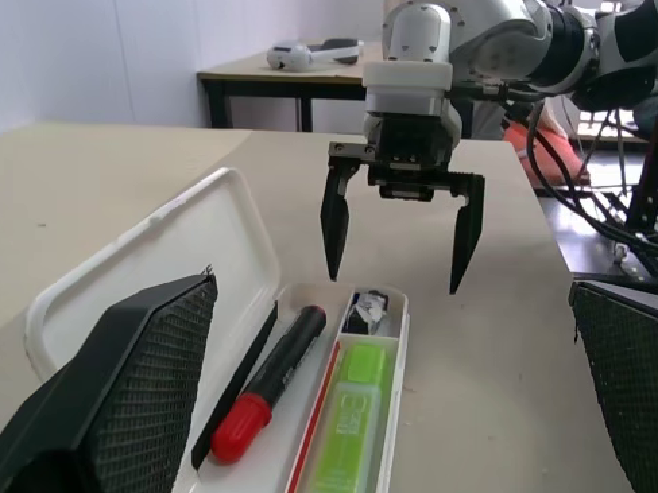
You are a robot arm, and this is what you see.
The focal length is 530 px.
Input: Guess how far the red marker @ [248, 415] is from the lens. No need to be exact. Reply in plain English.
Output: Close to 247 millimeters.
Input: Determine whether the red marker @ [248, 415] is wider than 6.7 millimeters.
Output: Yes.
